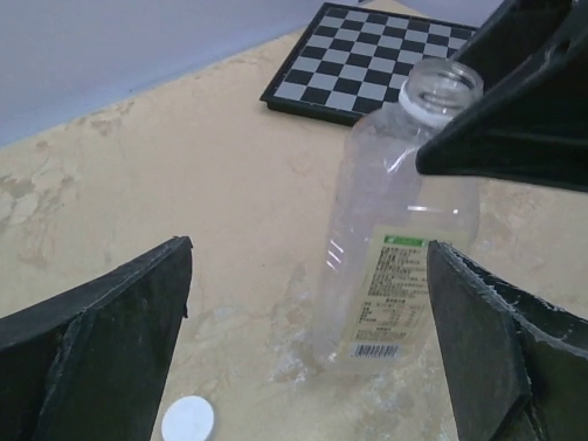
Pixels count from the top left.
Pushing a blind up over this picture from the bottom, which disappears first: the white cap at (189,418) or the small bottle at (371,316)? the white cap
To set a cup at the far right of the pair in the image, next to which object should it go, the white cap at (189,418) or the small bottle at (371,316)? the small bottle
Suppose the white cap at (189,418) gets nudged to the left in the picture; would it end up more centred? no
